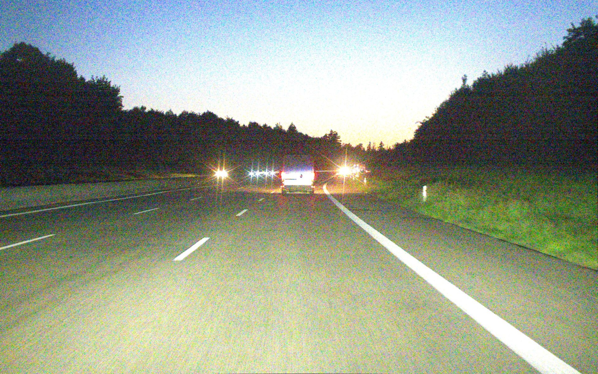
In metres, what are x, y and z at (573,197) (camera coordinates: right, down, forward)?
(8.59, 0.43, 33.19)

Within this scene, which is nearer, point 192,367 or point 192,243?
point 192,367

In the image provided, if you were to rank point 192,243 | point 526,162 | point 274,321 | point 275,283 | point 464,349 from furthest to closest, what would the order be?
point 526,162, point 192,243, point 275,283, point 274,321, point 464,349

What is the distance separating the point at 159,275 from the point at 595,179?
21862 millimetres

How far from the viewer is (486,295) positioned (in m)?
13.2

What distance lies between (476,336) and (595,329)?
1314mm

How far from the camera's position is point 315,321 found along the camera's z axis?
1073cm

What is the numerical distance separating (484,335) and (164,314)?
3.29 metres

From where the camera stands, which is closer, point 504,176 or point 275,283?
point 275,283

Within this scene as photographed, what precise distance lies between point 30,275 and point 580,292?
7.38 metres

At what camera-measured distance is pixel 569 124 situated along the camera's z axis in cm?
5265

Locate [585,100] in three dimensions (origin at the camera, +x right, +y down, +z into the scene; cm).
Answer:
(1555, -444, 5757)

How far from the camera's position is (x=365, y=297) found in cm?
1294

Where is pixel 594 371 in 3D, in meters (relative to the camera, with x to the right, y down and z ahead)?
(2.30, 1.45, 8.24)

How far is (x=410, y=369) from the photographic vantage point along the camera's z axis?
821cm

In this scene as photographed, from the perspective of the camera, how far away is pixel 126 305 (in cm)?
1170

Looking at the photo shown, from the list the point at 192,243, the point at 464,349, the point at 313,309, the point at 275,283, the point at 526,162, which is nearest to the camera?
the point at 464,349

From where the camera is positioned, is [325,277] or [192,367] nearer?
[192,367]

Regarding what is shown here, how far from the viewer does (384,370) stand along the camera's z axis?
8187 millimetres

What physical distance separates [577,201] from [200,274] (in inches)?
771

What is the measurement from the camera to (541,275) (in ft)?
51.8

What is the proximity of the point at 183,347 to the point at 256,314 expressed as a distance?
2255 millimetres

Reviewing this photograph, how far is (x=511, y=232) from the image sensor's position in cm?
2558
